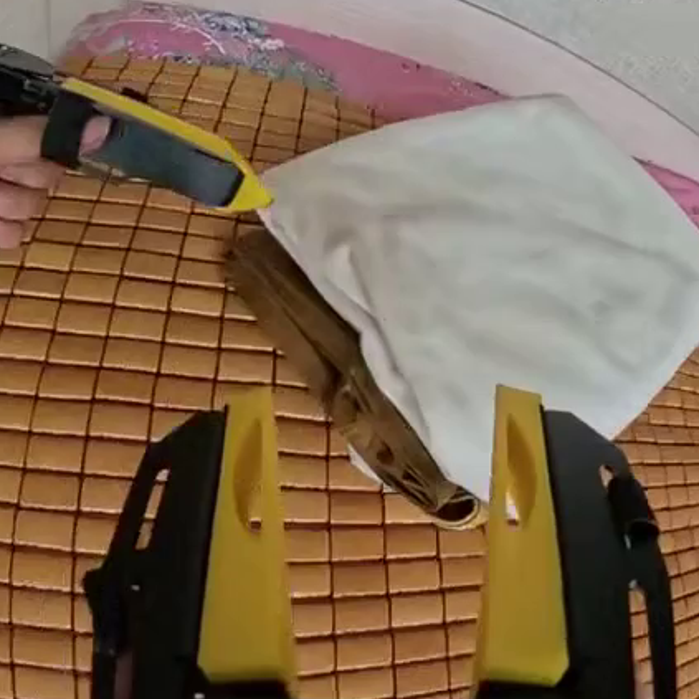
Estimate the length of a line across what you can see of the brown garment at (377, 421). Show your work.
Actual span ≈ 27.1 cm
Edges: (238, 238), (458, 528)
Span in the image = √((458 − 238)² + (528 − 238)²) = 364 px
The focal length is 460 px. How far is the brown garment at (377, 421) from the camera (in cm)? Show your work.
Distance from the camera = focal length × actual span ÷ span in the image = 460 × 27.1 ÷ 364 = 34.2 cm
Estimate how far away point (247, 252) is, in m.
0.337
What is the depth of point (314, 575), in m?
0.295
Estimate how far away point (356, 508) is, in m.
0.322
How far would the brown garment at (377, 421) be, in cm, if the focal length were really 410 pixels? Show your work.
Distance from the camera = focal length × actual span ÷ span in the image = 410 × 27.1 ÷ 364 = 30.5 cm
